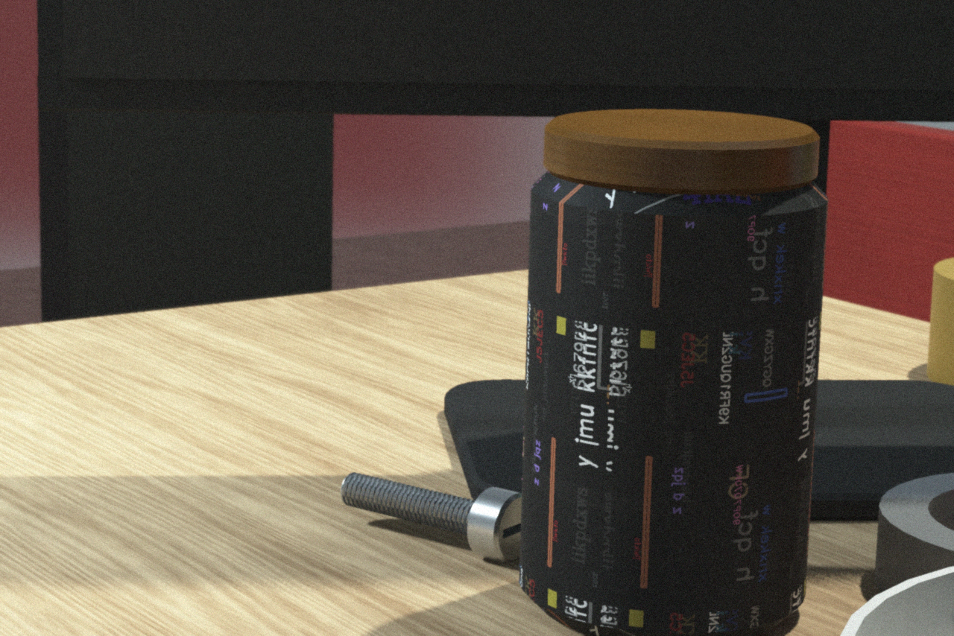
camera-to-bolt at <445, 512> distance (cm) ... 72.2
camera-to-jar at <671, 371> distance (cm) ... 61.9
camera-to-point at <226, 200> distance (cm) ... 310.5
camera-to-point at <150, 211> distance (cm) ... 303.9
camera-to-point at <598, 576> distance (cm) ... 63.8
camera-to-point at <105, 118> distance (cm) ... 297.4
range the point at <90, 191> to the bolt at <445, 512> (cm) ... 232.7
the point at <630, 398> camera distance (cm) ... 62.4
